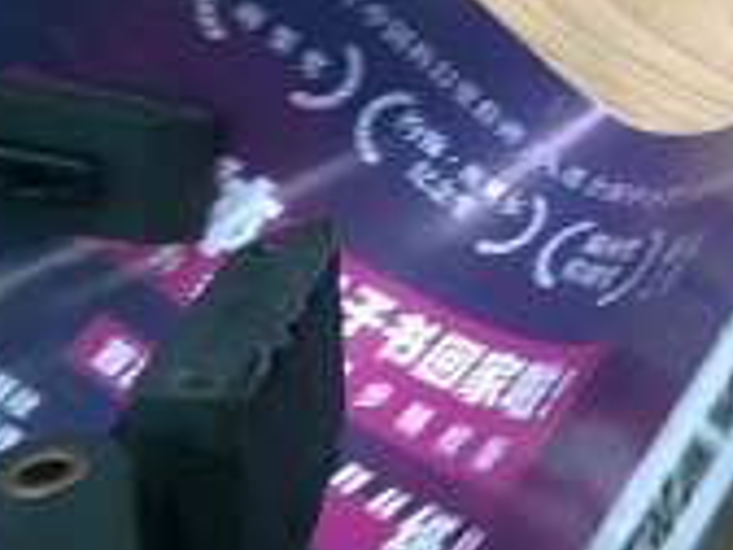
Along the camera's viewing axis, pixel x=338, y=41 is 160 mm out.
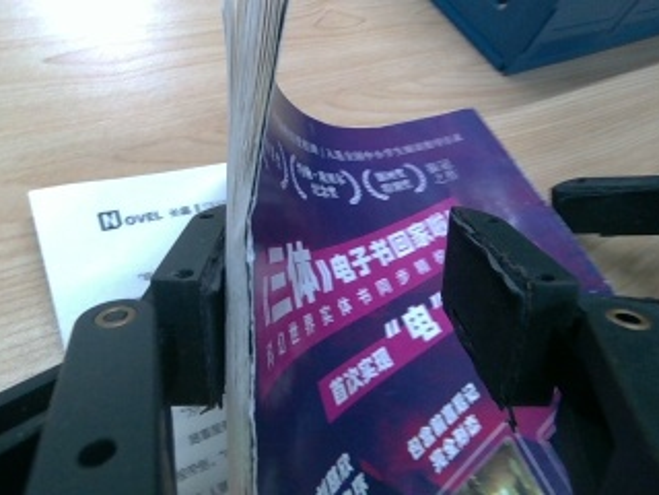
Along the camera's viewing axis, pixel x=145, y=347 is 64 mm out.
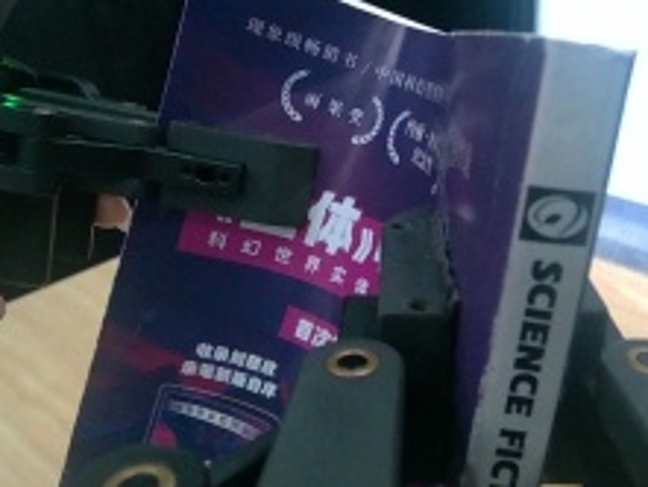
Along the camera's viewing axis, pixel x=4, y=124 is 153 mm out.
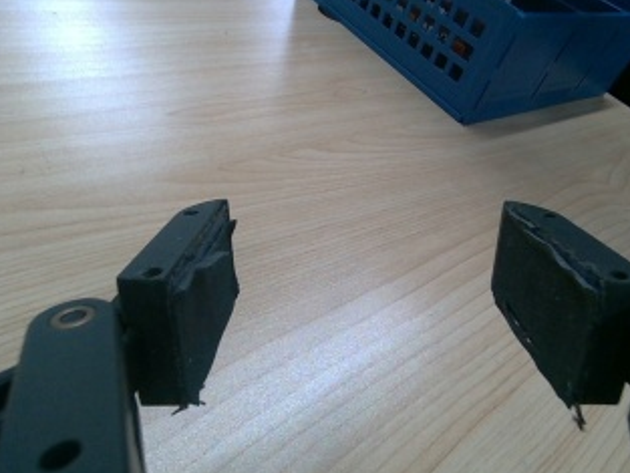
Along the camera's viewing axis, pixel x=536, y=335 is 88 mm out.
